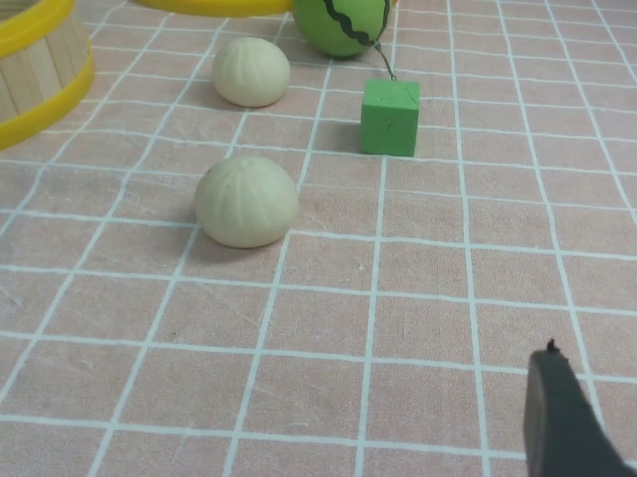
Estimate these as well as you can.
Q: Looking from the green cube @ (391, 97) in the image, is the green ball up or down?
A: up
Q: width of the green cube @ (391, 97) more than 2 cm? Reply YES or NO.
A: YES
